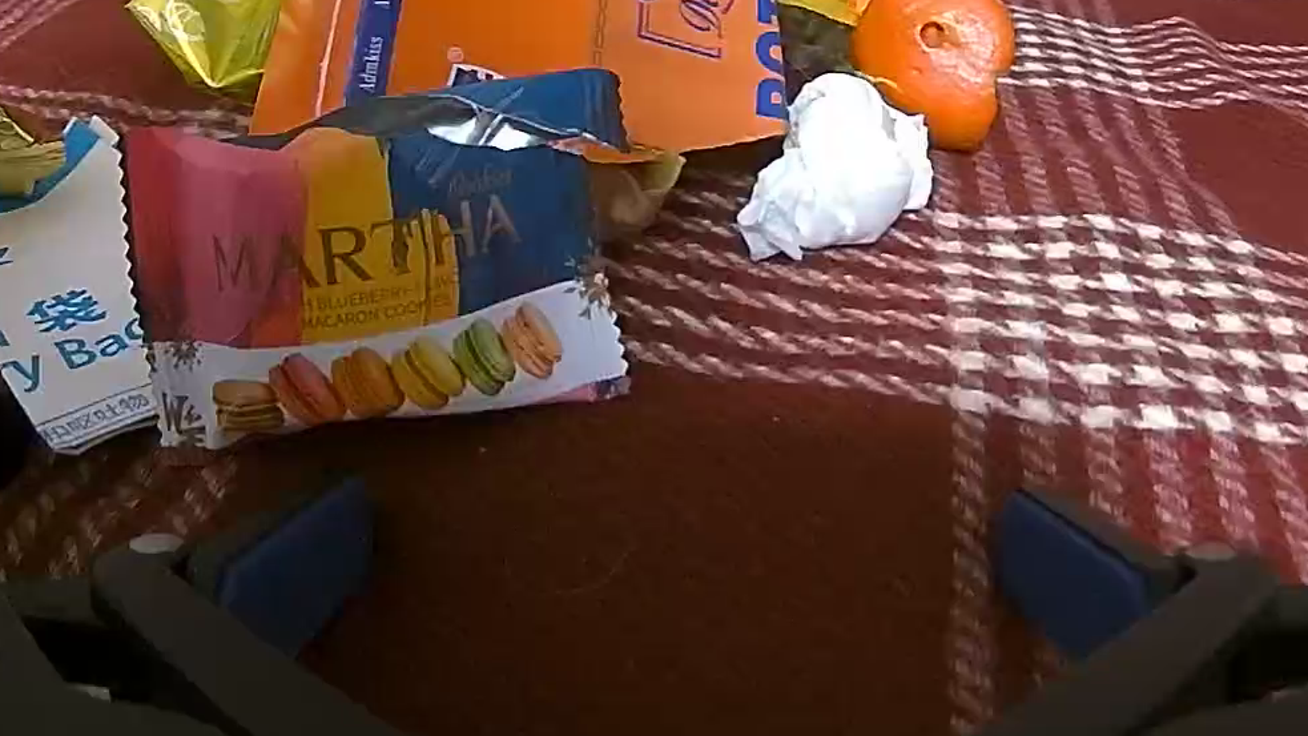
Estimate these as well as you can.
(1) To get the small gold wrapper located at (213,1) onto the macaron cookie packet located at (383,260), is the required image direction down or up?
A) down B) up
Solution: A) down
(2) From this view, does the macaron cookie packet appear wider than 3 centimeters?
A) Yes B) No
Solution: A) Yes
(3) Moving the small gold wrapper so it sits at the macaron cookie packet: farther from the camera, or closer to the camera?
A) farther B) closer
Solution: B) closer
